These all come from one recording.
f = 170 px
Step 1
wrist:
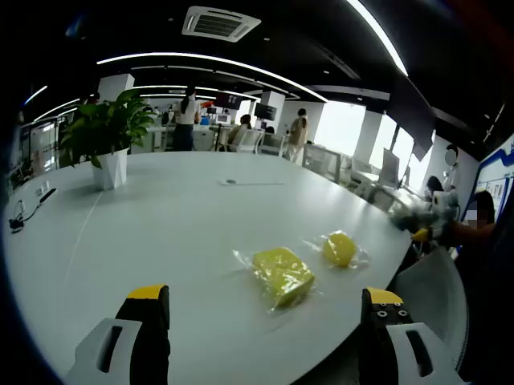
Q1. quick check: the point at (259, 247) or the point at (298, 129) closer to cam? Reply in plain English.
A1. Looking at the point at (259, 247) and the point at (298, 129), what sits nearer the lens is the point at (259, 247).

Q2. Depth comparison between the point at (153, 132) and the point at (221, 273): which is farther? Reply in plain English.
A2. Seen from the camera, of the point at (153, 132) and the point at (221, 273) the further one is the point at (153, 132).

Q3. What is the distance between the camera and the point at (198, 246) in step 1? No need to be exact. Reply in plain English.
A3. The distance between the lens and the point at (198, 246) in step 1 is 30 centimetres.

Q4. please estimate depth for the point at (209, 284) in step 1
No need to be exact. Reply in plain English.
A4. Looking through the camera, the point at (209, 284) in step 1 is about 23 centimetres away.

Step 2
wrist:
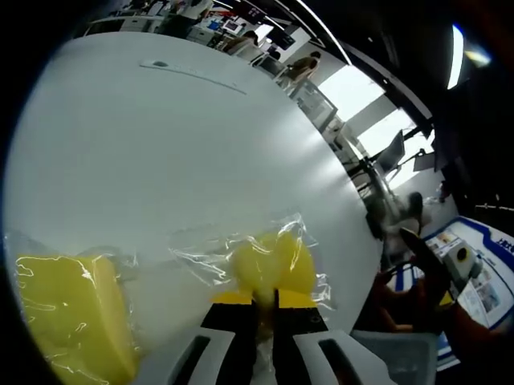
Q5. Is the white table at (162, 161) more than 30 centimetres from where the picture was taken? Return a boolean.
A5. False

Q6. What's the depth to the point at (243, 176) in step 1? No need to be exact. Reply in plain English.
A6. The distance from the camera to the point at (243, 176) in step 1 comes out to 70 centimetres.

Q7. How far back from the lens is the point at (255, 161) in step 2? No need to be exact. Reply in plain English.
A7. The point at (255, 161) in step 2 lies at roughly 23 centimetres from the camera.

